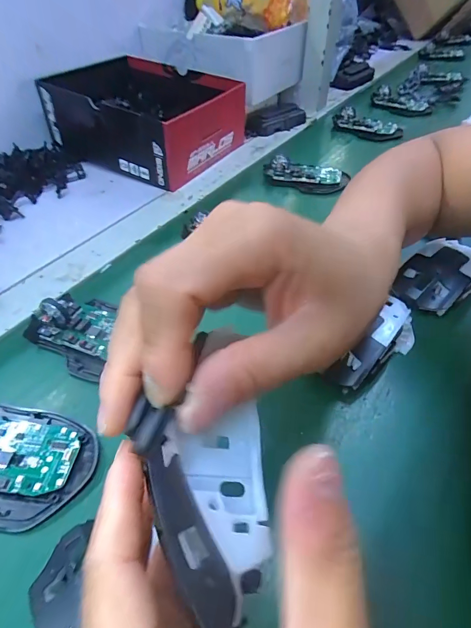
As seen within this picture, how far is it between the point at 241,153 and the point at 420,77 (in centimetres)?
47.5

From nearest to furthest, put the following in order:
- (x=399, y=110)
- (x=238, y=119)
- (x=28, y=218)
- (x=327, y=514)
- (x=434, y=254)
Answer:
1. (x=327, y=514)
2. (x=434, y=254)
3. (x=28, y=218)
4. (x=238, y=119)
5. (x=399, y=110)

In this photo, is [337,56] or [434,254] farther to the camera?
[337,56]

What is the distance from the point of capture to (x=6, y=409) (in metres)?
0.274

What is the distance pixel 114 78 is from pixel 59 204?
267 millimetres

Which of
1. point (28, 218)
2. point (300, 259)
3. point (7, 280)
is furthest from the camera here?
point (28, 218)

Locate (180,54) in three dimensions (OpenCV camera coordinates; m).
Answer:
(-0.092, -0.436, 0.616)

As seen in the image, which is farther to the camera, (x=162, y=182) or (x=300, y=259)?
(x=162, y=182)

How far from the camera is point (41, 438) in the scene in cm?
25.3

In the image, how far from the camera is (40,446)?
9.82 inches

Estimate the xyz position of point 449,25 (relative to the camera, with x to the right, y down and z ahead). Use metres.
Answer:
(0.548, -0.738, 0.940)

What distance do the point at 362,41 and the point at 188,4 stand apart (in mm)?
514

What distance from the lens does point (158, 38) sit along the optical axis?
2.074ft

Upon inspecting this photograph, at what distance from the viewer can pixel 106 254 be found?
0.407 metres

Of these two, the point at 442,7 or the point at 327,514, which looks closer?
the point at 327,514

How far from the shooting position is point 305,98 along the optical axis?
67.2cm

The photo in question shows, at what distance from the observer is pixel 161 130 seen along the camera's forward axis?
0.444 metres

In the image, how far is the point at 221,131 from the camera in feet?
1.729

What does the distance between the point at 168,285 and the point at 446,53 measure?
3.713 ft

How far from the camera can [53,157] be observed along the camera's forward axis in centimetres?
55.7

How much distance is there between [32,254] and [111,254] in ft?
0.318

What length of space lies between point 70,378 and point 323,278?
0.243m

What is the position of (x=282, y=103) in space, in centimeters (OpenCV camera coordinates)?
(8.7, -39.1, 68.1)
